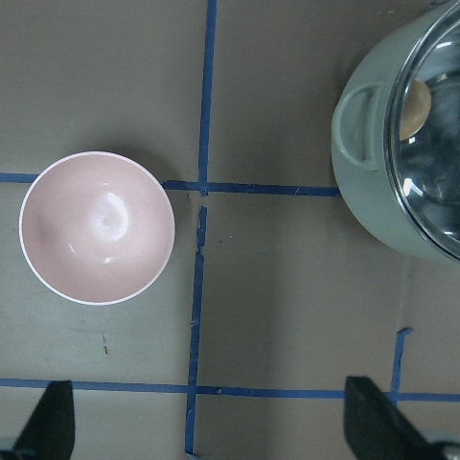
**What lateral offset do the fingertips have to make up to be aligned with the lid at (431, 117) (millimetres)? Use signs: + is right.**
251

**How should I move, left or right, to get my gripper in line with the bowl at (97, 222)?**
left

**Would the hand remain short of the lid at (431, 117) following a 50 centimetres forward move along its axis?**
no

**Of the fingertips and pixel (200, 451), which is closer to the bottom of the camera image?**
pixel (200, 451)

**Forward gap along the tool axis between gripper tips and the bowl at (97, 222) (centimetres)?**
33.3

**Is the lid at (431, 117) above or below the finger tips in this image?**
above

